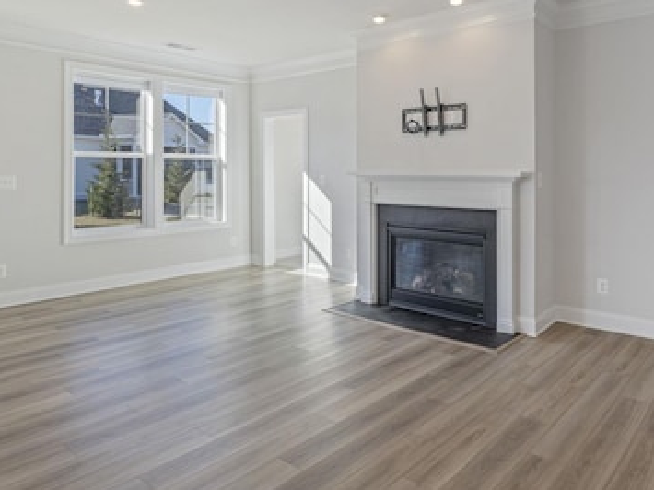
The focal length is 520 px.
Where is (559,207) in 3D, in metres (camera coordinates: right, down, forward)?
(1.99, -0.32, 4.20)

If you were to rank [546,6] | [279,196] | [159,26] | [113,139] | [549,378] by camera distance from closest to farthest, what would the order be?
[549,378]
[546,6]
[159,26]
[113,139]
[279,196]

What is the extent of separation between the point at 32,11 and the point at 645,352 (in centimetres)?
575

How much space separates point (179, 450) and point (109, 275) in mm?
3948

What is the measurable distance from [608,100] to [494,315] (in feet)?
6.48

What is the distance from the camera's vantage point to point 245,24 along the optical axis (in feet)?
15.9

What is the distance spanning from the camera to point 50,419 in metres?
3.03

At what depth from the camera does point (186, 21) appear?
4821mm

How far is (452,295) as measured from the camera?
4505mm

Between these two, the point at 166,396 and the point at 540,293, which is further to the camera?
the point at 540,293

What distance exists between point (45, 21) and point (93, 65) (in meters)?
0.74

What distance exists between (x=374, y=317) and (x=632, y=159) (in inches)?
98.4

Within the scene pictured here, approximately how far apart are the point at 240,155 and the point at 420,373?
4619 millimetres

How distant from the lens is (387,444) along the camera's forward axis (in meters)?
2.56

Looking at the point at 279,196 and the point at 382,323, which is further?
the point at 279,196

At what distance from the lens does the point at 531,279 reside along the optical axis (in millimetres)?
3983

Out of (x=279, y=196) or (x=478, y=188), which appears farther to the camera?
(x=279, y=196)

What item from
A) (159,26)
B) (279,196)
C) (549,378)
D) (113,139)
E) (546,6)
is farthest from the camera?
(279,196)

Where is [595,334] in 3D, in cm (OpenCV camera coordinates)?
(214, 70, 396)

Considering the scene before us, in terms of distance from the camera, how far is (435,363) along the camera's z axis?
354 cm

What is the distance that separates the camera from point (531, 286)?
13.1 ft

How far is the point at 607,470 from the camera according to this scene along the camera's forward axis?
224 cm

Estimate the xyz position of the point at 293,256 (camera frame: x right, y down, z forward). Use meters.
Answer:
(-0.45, 0.14, 7.95)
